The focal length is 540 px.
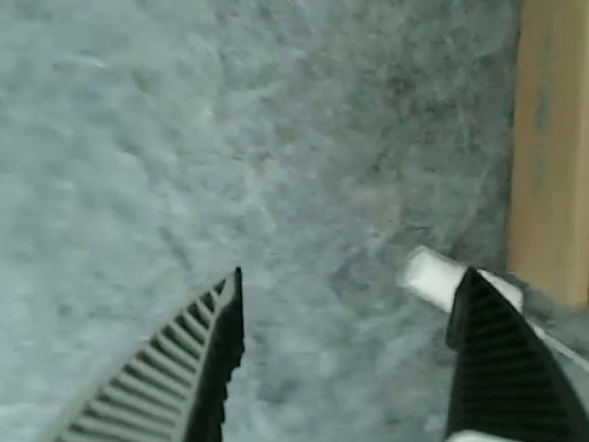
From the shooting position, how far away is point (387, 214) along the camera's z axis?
0.228 meters

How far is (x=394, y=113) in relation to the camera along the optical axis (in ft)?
0.751

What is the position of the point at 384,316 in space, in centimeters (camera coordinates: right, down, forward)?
(3.6, 3.8, 21.7)

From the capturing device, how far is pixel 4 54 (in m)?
0.237

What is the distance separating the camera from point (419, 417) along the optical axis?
0.717ft

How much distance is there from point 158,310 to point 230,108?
0.295 feet

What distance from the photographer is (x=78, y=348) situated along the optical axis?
0.730 ft

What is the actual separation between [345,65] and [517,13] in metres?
0.075

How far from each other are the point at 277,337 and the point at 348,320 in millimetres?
30

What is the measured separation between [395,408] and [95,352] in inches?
4.89

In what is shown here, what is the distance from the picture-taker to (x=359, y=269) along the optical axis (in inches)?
8.69

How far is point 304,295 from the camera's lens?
0.724ft

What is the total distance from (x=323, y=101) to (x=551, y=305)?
126mm

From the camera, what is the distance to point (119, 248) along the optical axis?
223 millimetres

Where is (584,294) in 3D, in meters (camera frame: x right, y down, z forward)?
(0.089, 0.023, 0.166)

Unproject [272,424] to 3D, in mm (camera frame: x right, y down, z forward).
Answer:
(-9, 83, 221)

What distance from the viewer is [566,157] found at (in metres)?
0.178

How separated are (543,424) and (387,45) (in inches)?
7.05
